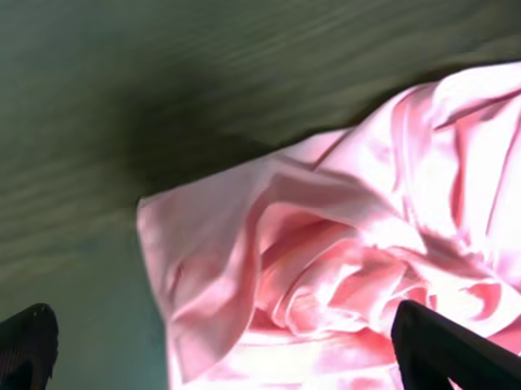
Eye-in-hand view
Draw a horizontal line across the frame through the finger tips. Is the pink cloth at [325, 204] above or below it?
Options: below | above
above
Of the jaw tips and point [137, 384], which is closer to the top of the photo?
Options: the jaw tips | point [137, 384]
the jaw tips
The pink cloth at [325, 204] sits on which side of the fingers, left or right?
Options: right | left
right
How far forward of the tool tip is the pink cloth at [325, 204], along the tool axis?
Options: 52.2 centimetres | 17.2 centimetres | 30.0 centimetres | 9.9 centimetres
9.9 centimetres
